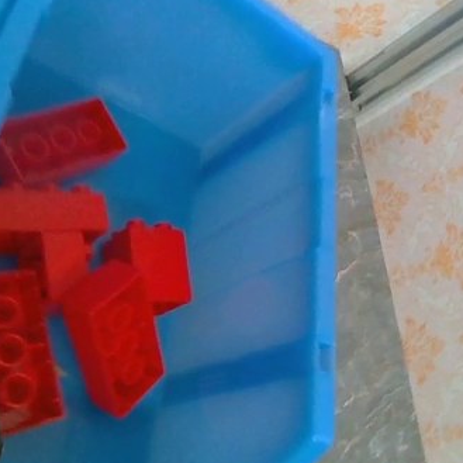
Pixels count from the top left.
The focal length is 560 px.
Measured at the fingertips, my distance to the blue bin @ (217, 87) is 24.5 cm.
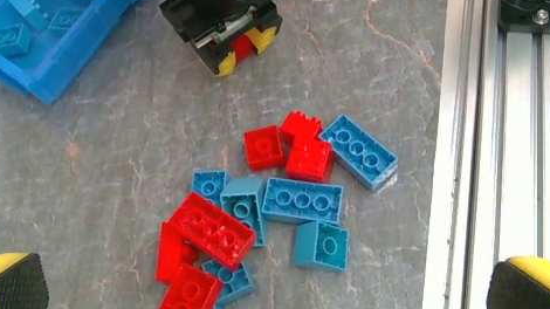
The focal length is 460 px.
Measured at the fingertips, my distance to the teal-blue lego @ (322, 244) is 27.6 cm.
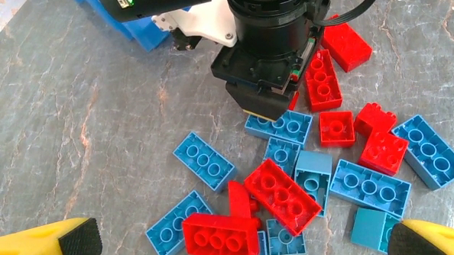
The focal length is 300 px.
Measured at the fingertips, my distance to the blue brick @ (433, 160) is 24.3 cm.
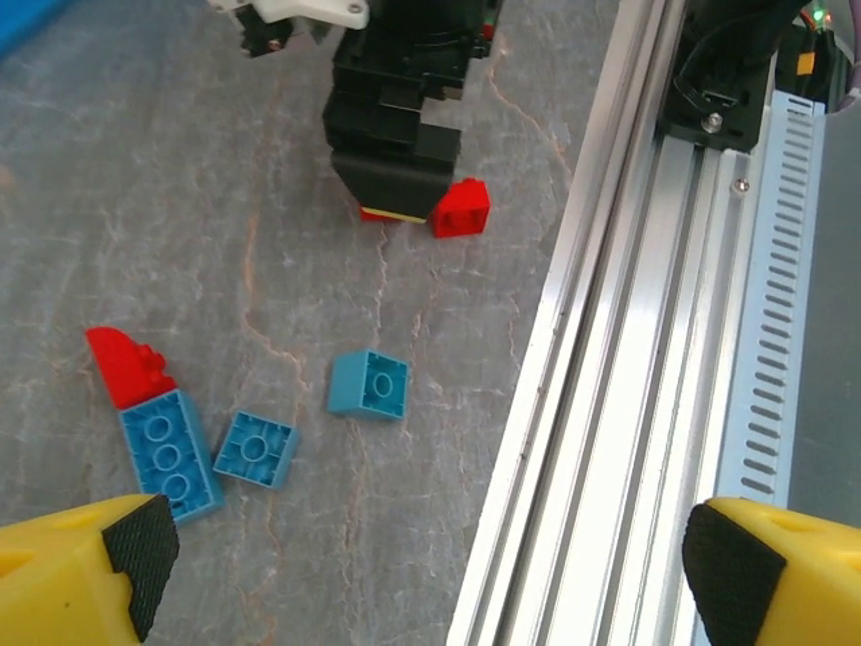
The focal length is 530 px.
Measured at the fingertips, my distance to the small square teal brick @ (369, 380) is 19.2 cm.
